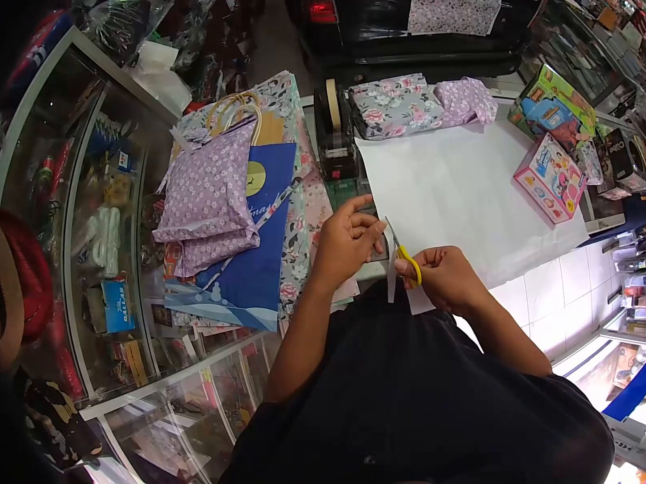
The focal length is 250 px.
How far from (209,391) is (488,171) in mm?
955

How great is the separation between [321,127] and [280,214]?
0.525 feet

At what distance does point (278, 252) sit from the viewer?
1.306 feet

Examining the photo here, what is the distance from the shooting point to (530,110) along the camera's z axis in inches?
12.18

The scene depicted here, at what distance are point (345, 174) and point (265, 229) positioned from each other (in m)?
0.162

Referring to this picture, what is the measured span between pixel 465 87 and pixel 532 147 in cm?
19.9

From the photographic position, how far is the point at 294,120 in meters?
0.435

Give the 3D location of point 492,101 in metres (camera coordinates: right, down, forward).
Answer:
(0.323, -0.280, 0.343)

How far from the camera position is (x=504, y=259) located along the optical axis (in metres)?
0.349

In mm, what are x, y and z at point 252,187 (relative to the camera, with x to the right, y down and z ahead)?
(-132, -98, 436)

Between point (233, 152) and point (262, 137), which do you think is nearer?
point (233, 152)

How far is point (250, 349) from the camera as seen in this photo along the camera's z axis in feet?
3.496

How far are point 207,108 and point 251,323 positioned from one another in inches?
19.16

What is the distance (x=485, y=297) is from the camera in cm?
26.8

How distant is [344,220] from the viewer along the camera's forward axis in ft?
1.144

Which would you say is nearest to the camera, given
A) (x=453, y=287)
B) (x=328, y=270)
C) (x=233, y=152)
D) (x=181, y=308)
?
(x=453, y=287)

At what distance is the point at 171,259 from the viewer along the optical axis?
17.06 inches

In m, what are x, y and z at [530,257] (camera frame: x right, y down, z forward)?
(0.383, 0.032, 0.340)

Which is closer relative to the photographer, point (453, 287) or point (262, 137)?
point (453, 287)

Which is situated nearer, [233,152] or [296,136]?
[233,152]

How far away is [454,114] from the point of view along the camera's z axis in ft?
1.182

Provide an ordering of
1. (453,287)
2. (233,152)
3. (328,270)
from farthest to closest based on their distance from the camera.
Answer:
(233,152) → (328,270) → (453,287)

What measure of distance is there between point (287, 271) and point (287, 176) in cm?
16.2
